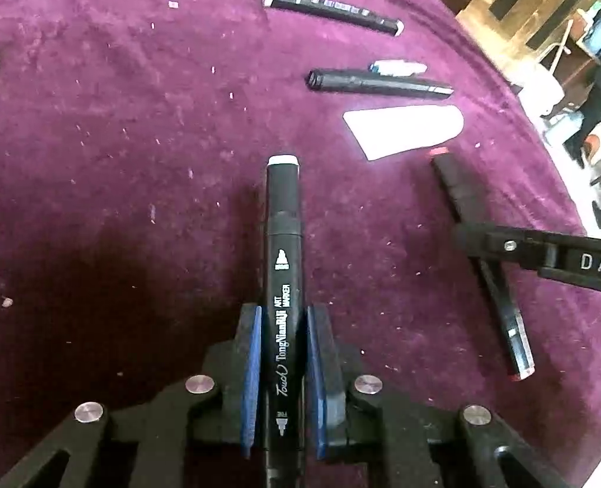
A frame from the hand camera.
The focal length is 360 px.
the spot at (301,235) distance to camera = 126 millimeters.
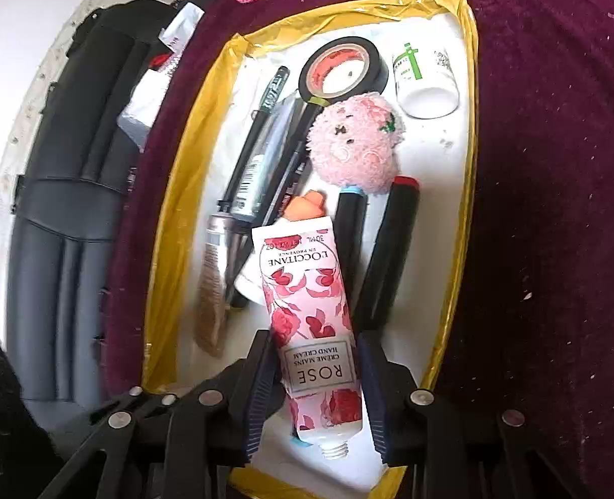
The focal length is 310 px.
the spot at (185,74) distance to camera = 323 millimeters.
